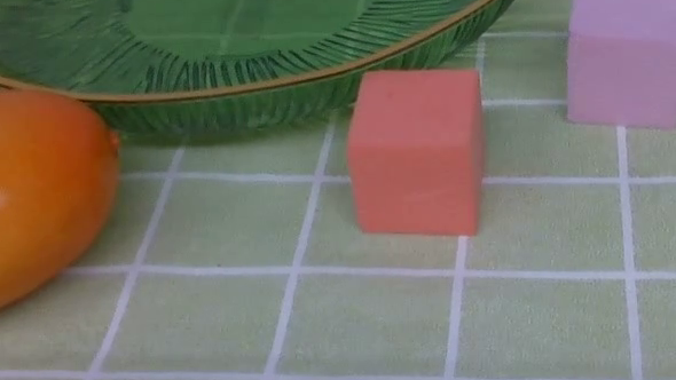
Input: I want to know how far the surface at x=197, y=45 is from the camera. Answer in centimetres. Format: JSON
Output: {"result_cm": 39.4}
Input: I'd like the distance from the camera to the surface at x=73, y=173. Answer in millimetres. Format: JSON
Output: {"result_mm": 285}
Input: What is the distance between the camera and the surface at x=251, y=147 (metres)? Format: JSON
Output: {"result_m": 0.348}
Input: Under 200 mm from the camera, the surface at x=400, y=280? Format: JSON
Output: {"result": false}
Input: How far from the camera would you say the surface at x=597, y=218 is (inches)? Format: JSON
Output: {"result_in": 11.8}
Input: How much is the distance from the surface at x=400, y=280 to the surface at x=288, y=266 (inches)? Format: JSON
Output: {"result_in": 1.3}
